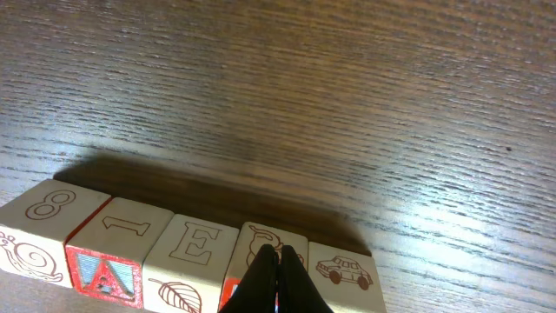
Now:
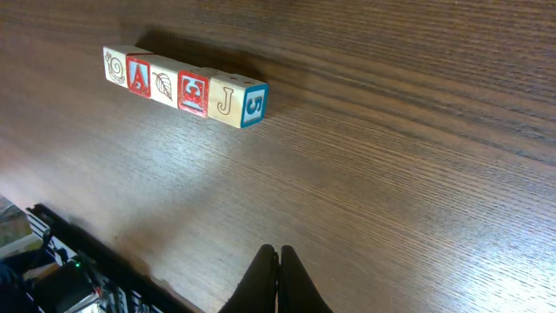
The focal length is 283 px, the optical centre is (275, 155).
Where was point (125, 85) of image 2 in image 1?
[65, 285]
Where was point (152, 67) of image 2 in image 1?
[148, 270]
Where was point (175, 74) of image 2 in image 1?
[216, 287]
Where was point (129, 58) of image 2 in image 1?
[74, 249]
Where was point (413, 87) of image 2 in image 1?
out of view
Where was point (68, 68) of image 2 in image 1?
out of view
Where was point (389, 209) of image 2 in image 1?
out of view
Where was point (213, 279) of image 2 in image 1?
out of view
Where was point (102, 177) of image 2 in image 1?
out of view
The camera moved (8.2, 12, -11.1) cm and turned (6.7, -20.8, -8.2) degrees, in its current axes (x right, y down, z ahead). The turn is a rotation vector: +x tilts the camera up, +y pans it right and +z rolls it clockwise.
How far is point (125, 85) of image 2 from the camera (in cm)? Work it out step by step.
Same point in image 1: (65, 285)
Lens distortion: small
Without the rotation = (65, 285) rotated by (-6.7, 20.8, 8.2) degrees = (173, 278)
Parallax in y = 278 − 85 = 193 px
Pixels from centre = 278 − 155 = 123 px
Depth = (focal length × move down − pixels from centre × move ahead) / parallax = (283 × 12 − 123 × (-11.1)) / 193 = (3396 − (-1365.3)) / 193 = 4761.3 / 193 = 24.7 cm
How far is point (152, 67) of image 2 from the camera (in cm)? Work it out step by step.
Same point in image 1: (148, 270)
Lens distortion: small
Without the rotation = (148, 270) rotated by (-6.7, 20.8, 8.2) degrees = (239, 285)
Parallax in y = 285 − 67 = 218 px
Pixels from centre = 285 − 155 = 130 px
Depth = (focal length × move down − pixels from centre × move ahead) / parallax = (283 × 12 − 130 × (-11.1)) / 218 = (3396 − (-1443)) / 218 = 4839 / 218 = 22.2 cm
